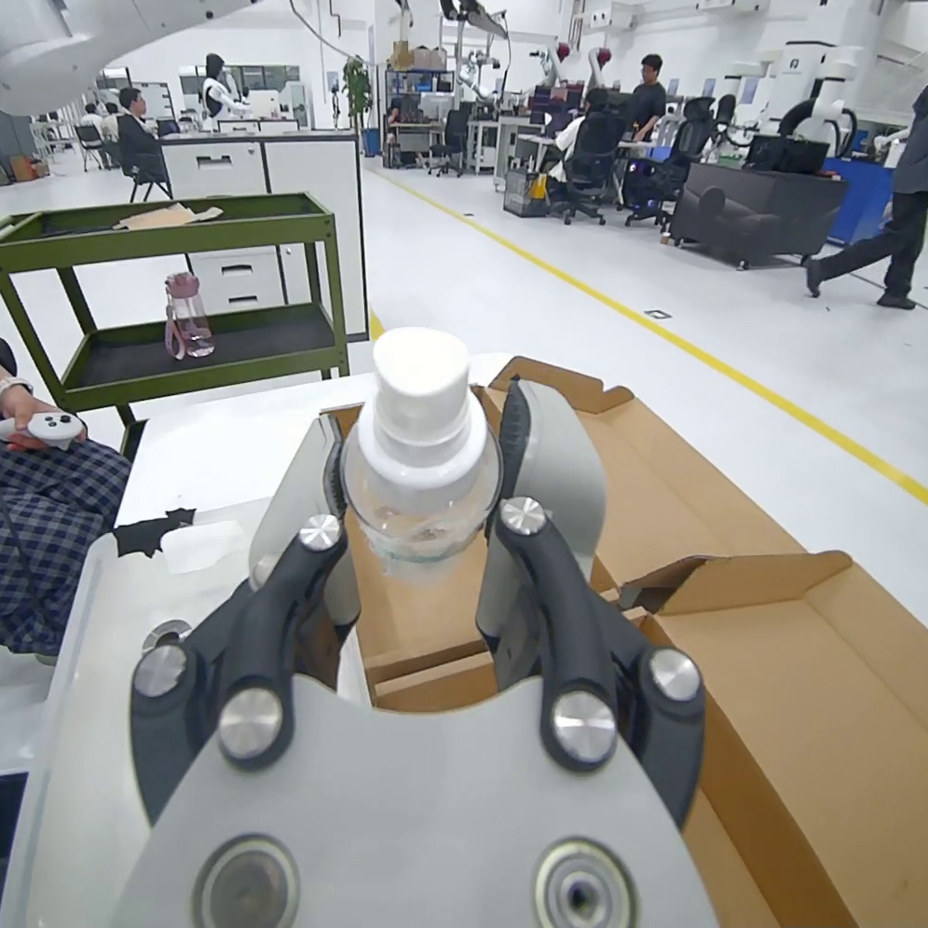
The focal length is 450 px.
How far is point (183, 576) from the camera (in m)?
0.408
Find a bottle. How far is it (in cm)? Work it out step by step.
Pixel: (185, 334)
Edges: (173, 275), (192, 356)
Apparent size = √((192 - 173)² + (356 - 275)²) = 83 px
Real size ≈ 21.0 cm
Depth = focal length · real size / apparent size = 450 · 21.0 / 83 = 113.9 cm
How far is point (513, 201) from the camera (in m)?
4.460
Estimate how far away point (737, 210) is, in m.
3.079
